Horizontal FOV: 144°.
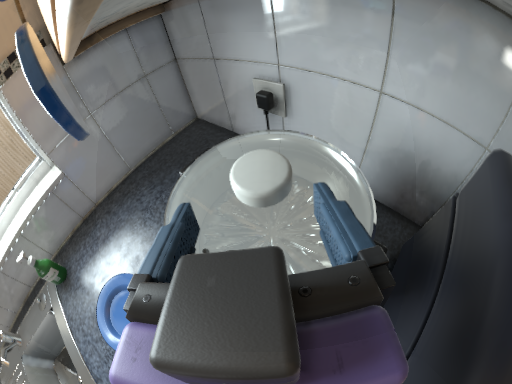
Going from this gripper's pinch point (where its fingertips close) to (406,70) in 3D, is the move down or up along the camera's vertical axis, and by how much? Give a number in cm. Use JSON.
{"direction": "up", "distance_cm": 18.4}

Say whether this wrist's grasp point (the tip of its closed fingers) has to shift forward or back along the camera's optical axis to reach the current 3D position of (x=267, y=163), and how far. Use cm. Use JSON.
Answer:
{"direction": "forward", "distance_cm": 2.0}

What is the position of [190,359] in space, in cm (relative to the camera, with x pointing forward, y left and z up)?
(2.9, 1.3, -3.2)

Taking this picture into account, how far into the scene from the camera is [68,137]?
15.04 inches

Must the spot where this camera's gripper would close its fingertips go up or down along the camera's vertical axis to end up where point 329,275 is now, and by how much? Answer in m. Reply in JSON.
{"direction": "down", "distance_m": 0.017}

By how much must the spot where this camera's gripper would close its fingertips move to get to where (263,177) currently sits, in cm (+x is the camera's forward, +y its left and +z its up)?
(1.1, -0.8, 2.4)

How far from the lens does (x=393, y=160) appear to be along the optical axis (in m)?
0.320

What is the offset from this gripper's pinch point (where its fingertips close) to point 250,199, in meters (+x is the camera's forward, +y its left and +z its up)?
(0.008, 0.002, 0.006)

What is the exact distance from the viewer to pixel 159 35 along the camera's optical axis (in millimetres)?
439

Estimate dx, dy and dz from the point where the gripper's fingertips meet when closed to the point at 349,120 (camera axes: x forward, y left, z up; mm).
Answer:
(176, -175, 144)

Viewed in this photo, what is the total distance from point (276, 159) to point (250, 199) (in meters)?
0.044

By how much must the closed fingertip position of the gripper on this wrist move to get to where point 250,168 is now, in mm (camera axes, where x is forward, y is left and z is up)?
(19, 3, 33)

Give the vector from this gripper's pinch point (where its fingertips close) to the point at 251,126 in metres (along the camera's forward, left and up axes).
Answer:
(0.396, 0.010, 0.196)

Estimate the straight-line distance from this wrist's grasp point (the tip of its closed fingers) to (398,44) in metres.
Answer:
0.289

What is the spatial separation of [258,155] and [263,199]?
0.045m

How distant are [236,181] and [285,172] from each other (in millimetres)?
42

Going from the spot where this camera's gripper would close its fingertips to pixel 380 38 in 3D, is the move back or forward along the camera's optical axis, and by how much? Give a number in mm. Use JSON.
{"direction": "forward", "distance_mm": 31}

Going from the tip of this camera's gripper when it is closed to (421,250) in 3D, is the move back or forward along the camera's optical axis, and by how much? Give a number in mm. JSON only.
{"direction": "forward", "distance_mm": 63}

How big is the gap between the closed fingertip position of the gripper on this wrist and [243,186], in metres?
0.021

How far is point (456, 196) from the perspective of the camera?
183mm
